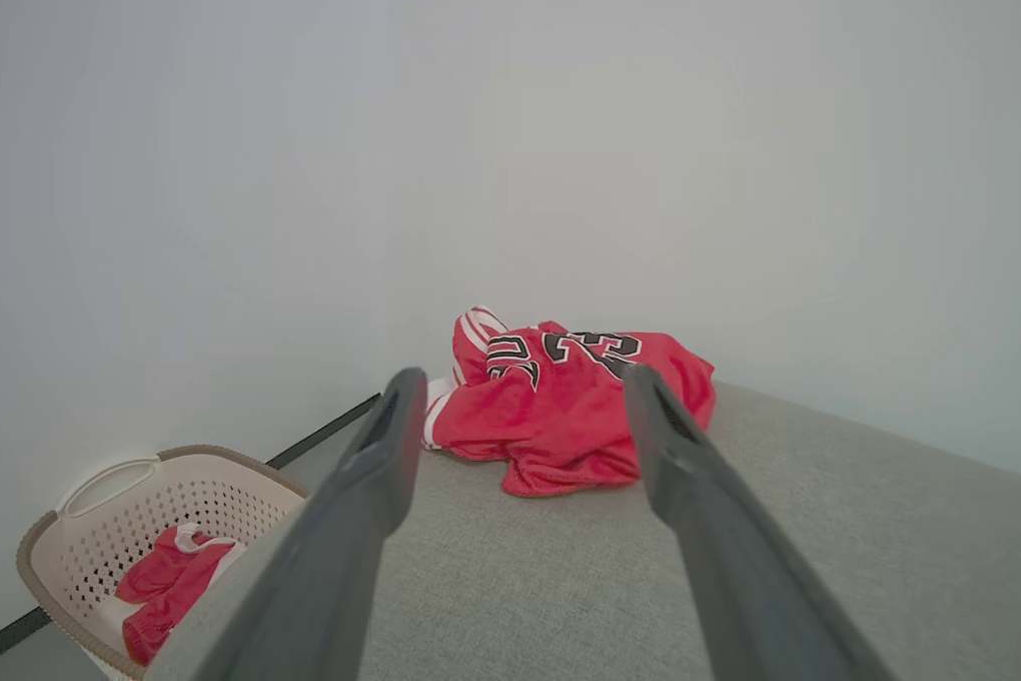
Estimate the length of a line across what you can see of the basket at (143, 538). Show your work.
Real size ~ 27.1 cm
Opposite edges: (63, 629), (225, 447)
Size in the image = sqrt((225 - 63)**2 + (629 - 447)**2) = 244 px
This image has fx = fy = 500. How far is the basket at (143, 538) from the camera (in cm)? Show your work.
Depth = focal length * real size / size in the image = 500 * 27.1 / 244 = 55.5 cm
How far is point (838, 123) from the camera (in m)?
0.55
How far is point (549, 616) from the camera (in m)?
0.27
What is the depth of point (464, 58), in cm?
73.1
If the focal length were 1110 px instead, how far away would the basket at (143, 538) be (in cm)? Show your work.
Depth = focal length * real size / size in the image = 1110 * 27.1 / 244 = 123.3 cm
